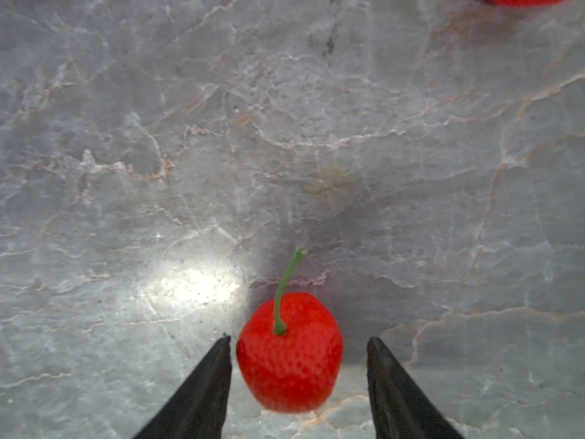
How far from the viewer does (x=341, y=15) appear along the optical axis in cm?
9.2

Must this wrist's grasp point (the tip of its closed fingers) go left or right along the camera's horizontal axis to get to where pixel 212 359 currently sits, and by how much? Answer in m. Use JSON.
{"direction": "left", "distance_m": 0.027}

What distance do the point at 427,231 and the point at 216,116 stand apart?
0.099 m

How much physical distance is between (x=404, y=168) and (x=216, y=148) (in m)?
0.078

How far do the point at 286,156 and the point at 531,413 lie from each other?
162mm

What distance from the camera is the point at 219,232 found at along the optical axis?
0.353 feet

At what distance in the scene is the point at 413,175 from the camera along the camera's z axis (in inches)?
3.96

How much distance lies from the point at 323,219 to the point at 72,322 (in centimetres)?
12.4

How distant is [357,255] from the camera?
4.22 inches

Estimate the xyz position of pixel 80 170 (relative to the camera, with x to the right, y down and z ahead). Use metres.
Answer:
(-0.090, -0.020, 0.106)

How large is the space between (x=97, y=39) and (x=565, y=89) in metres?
0.186

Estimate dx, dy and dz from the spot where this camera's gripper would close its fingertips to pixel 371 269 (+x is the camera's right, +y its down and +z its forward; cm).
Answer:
(3.3, -2.7, 1.2)

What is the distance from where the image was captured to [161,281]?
0.369 ft

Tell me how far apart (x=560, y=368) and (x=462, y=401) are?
1.85 inches

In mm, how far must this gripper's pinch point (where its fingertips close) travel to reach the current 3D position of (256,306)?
27

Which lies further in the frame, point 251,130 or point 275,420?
point 275,420

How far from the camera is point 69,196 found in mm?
108

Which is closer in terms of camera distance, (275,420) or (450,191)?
(450,191)

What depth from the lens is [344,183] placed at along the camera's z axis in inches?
4.02

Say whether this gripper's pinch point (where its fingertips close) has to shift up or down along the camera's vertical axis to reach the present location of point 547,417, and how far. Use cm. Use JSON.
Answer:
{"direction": "down", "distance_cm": 4.2}

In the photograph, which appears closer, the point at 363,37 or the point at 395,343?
the point at 363,37

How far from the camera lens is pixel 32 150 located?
105 millimetres

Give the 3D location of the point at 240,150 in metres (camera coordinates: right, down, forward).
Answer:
(-0.022, -0.027, 0.102)

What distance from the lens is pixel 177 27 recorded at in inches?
3.73

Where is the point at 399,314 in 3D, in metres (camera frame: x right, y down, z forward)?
(0.049, 0.040, 0.111)
